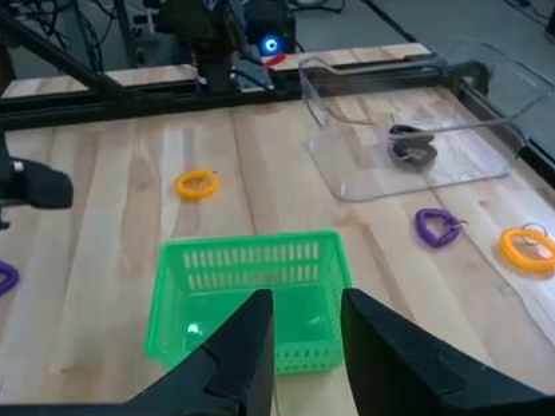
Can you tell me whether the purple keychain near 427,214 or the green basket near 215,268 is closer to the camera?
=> the green basket
